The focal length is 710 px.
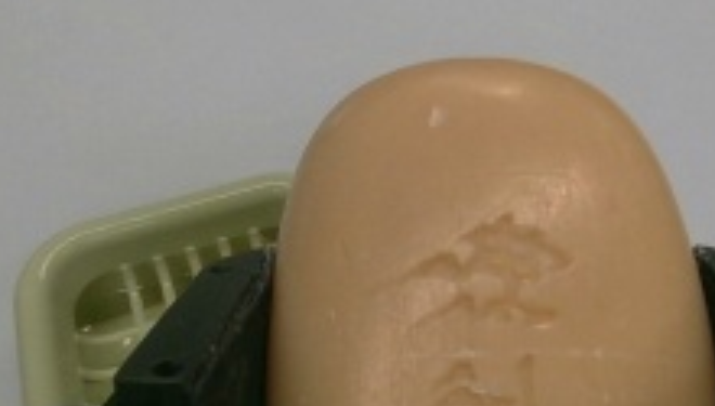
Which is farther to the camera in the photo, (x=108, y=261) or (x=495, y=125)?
(x=108, y=261)

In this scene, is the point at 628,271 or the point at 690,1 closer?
the point at 628,271

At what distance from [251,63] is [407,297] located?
0.669 ft

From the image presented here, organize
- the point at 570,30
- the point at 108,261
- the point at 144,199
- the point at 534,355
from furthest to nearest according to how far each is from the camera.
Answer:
the point at 570,30 → the point at 144,199 → the point at 108,261 → the point at 534,355

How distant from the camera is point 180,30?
0.910 feet

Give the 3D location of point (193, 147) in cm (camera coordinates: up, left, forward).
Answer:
(1.8, 5.5, 24.5)

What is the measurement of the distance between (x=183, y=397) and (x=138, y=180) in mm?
181

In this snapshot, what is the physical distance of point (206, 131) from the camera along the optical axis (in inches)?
9.78

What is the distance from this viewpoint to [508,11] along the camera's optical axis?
0.283 metres

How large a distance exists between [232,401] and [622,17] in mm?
256

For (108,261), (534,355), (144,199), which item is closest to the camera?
(534,355)

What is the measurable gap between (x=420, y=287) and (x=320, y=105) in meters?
0.183

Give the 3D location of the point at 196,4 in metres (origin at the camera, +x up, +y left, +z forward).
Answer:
(0.077, 0.062, 0.286)

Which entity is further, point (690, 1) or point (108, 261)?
point (690, 1)

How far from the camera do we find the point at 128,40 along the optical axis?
0.275 metres

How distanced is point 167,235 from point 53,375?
46 millimetres

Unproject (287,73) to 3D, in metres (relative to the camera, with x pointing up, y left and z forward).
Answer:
(0.047, 0.025, 0.264)

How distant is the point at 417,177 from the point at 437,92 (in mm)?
13

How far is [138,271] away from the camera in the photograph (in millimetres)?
195

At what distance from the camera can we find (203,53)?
27.1cm

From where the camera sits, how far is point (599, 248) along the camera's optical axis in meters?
0.079

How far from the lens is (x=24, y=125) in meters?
0.251

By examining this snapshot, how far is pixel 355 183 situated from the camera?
86 millimetres
